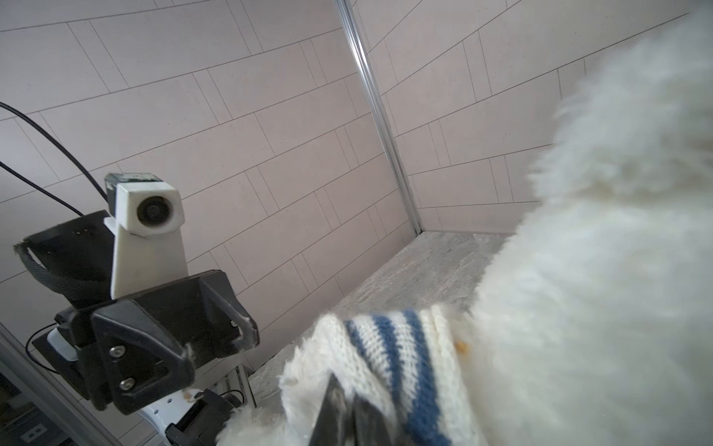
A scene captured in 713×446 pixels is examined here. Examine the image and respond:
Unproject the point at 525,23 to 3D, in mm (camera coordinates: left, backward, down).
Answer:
(-345, -477, -386)

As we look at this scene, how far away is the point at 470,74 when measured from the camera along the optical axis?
58.9 centimetres

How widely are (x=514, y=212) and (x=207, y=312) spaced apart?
28.90 inches

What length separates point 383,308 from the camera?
63.0 cm

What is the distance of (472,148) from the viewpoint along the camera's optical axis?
66.8 cm

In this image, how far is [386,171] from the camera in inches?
35.18

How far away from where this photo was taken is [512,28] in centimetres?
49.5

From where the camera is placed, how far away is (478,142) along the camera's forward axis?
25.58 inches

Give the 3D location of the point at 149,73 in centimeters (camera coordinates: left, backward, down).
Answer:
(44.3, -57.4, -35.8)

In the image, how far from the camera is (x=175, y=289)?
191 millimetres

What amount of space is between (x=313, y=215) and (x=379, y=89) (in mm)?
445

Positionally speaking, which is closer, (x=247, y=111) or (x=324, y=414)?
(x=324, y=414)

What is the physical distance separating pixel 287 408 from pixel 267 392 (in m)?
0.538

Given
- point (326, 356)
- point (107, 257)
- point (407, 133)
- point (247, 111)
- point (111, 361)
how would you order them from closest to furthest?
point (326, 356) → point (111, 361) → point (107, 257) → point (247, 111) → point (407, 133)

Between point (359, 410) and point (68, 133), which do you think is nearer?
point (359, 410)

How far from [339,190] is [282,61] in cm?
37.5

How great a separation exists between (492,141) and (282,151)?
0.557 m

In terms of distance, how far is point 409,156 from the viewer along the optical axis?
2.791 ft

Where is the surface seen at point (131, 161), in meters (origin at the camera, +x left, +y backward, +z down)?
(0.476, -0.563, -0.168)

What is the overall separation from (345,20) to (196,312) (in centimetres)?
89.1

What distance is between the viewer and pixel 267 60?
2.267 ft

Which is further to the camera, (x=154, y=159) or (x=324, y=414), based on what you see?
(x=154, y=159)

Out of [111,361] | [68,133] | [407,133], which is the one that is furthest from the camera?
[407,133]
